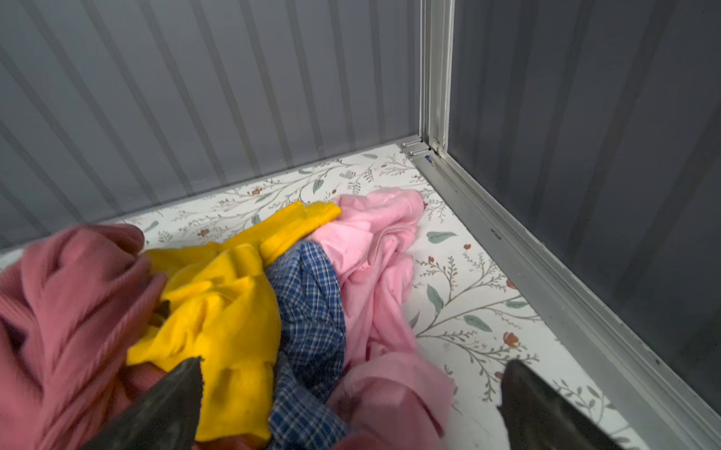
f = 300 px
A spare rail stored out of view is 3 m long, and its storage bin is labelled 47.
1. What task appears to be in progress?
Apparently handling or sorting cloth items.
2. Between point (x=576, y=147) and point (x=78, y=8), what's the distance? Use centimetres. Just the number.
55.1
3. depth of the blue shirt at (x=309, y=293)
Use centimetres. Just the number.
22.3
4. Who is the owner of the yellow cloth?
The photo cannot show who owns the yellow cloth.
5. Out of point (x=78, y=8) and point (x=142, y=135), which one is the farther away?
point (x=142, y=135)
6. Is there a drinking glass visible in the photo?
No, there is not.
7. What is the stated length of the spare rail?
3 m.
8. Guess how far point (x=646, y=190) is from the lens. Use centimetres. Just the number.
23.8
